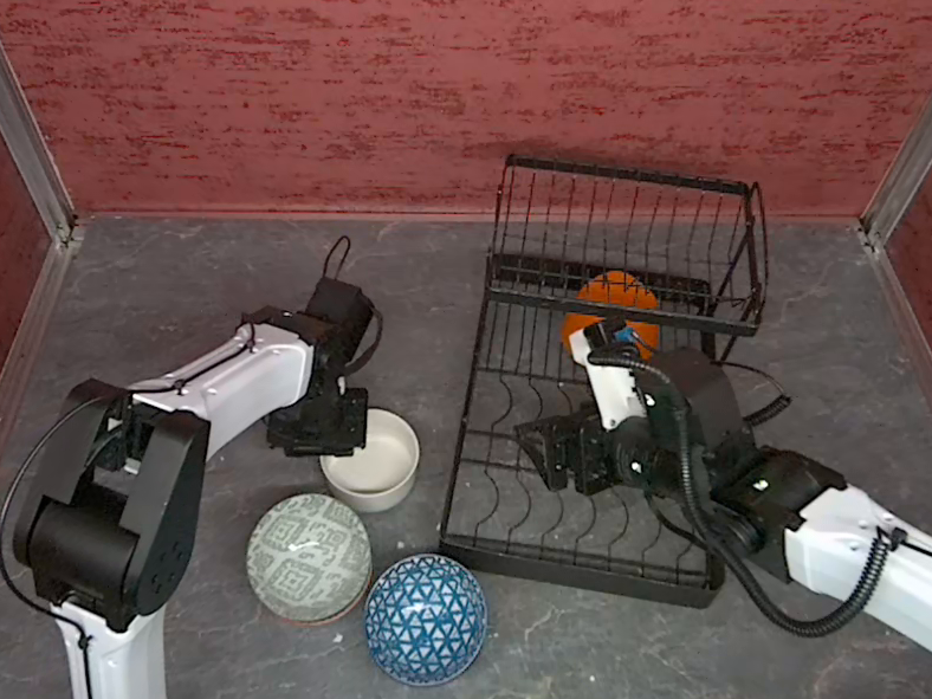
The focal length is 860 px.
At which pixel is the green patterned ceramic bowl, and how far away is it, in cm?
(311, 557), 87.0 cm
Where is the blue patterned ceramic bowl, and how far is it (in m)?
(426, 617), 0.845 m
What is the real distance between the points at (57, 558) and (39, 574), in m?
0.026
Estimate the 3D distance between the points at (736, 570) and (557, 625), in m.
0.331
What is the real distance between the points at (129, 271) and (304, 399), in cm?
56.9
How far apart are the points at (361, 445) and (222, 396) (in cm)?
30.5
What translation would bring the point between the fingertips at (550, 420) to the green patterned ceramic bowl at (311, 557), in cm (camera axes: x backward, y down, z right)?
-3.3, 14.4, -23.8
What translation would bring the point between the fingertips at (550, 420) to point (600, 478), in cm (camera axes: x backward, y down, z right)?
9.3, 3.7, 3.1
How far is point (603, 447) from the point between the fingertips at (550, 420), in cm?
10.6
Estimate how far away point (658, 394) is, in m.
0.639
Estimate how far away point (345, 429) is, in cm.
88.4
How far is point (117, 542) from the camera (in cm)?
51.3
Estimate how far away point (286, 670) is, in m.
0.846
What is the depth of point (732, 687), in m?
0.835
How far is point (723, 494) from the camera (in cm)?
63.5
